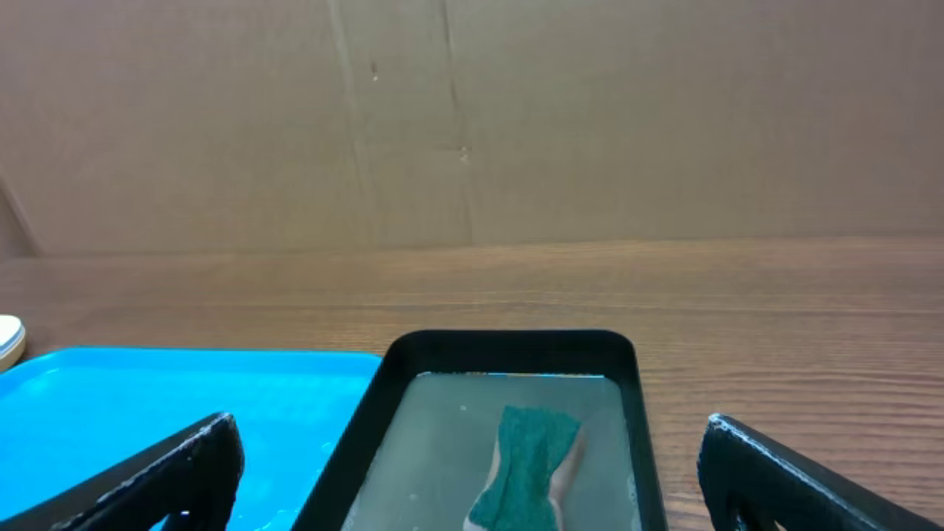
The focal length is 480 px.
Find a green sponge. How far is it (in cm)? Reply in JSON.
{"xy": [539, 444], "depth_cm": 29.2}
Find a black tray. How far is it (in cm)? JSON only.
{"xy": [434, 351], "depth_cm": 40.1}
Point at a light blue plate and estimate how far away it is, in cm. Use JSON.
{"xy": [96, 400], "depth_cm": 43.4}
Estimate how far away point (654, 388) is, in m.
0.36
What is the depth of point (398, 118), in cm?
60.6
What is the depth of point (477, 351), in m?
0.40
